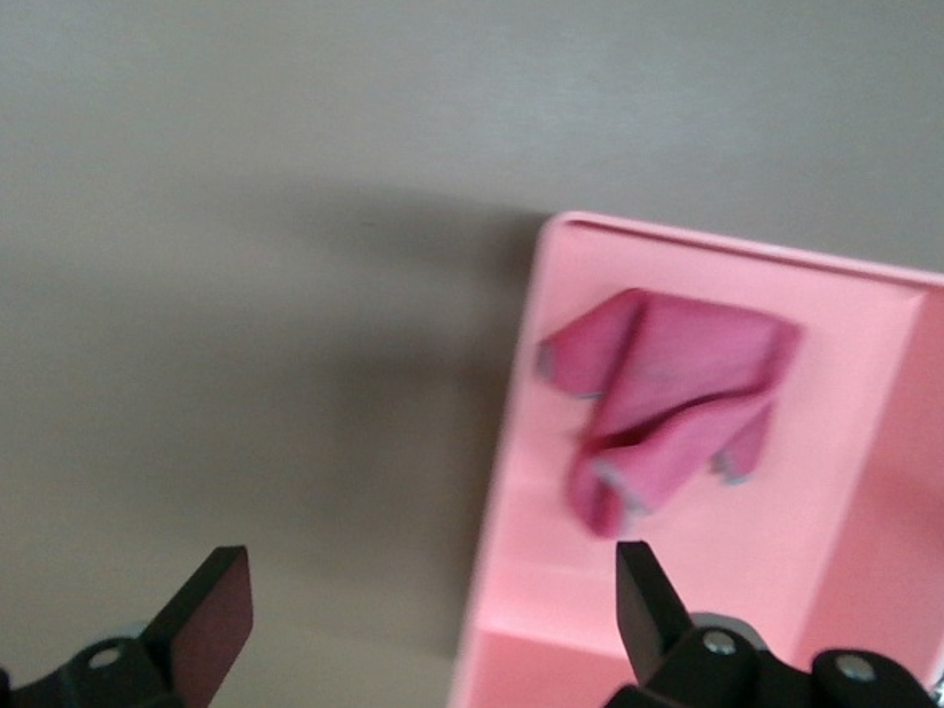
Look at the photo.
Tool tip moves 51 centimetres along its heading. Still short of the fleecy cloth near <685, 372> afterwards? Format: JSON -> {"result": false}
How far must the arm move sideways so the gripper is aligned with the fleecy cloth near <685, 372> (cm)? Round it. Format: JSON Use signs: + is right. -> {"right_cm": 14}
